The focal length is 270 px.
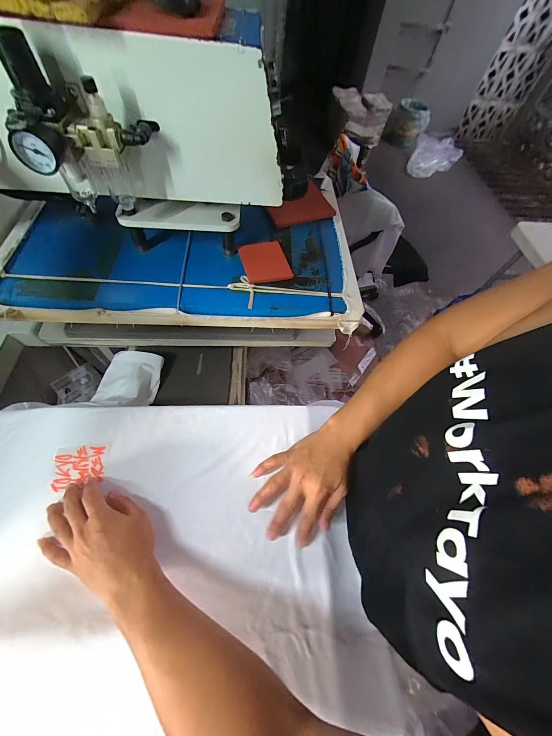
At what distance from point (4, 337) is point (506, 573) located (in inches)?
36.02

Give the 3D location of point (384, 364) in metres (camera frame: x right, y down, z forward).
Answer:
(0.156, -0.006, 0.394)

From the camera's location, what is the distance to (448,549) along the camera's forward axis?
191 mm

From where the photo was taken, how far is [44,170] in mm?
283

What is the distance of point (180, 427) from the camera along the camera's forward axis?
0.444 metres

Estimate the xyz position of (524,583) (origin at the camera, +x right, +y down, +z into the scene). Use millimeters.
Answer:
(128, 110, 145)

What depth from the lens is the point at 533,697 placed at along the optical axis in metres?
0.130

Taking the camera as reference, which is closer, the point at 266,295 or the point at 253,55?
the point at 253,55

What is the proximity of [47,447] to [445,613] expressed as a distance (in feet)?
1.704

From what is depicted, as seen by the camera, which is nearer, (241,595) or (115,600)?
(115,600)

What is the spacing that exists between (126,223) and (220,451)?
383mm

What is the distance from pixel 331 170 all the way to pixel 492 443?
1155 millimetres

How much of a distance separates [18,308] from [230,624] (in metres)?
0.529

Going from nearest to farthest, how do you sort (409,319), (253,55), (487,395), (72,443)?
(487,395), (253,55), (72,443), (409,319)

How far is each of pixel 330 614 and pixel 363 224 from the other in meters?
1.081

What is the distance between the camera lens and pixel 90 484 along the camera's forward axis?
0.395 metres

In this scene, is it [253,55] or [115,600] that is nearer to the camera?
[253,55]

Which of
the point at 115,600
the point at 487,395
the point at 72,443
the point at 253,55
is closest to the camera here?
the point at 487,395

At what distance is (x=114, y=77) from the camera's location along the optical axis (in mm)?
278

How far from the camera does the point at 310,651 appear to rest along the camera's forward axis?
1.113 ft

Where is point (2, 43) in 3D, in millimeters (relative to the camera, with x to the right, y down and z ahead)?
(-244, -289, 228)

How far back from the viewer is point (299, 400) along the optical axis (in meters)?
1.405

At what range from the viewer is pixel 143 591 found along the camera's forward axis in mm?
294
